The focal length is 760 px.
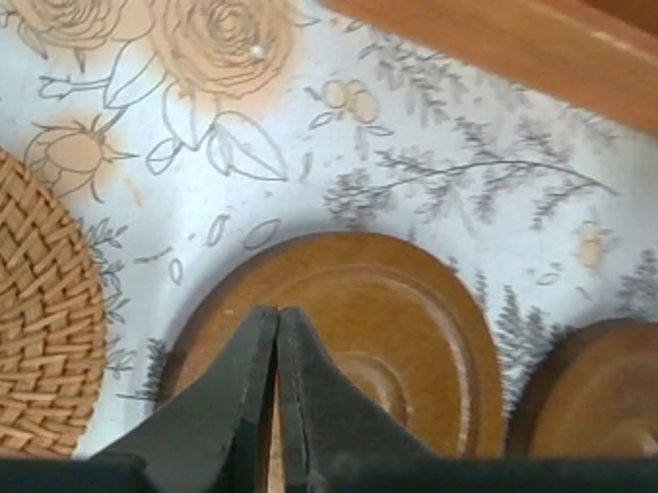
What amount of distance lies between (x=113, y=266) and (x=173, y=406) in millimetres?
98

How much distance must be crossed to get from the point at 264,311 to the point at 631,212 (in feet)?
0.611

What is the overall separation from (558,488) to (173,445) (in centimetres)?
5.5

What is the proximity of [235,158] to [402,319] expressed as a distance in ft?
0.217

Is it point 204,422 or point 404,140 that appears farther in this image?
point 404,140

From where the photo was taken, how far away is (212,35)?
195 mm

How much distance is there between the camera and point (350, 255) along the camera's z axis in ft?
0.673

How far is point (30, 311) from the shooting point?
0.554ft

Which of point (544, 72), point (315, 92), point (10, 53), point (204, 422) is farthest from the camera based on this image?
point (544, 72)

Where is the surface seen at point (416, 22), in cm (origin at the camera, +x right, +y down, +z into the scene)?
(2.4, -6.3, 21.1)

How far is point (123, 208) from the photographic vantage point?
7.27 inches

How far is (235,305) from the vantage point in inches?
7.45

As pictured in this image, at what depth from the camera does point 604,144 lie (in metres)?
0.272

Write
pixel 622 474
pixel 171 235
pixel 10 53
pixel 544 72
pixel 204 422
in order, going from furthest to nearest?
1. pixel 544 72
2. pixel 171 235
3. pixel 10 53
4. pixel 204 422
5. pixel 622 474

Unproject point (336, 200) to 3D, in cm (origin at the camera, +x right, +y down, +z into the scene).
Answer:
(0.2, -1.3, 21.6)

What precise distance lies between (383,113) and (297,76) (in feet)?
0.098

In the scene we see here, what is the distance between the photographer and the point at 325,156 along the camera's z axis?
0.701ft

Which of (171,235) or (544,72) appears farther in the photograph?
(544,72)

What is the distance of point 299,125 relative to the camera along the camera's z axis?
209 millimetres

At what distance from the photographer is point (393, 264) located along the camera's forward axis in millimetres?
213

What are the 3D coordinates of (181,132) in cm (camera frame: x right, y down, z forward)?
(-3.8, -2.9, 19.2)

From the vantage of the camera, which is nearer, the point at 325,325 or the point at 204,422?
the point at 204,422

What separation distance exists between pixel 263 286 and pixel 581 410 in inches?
5.03
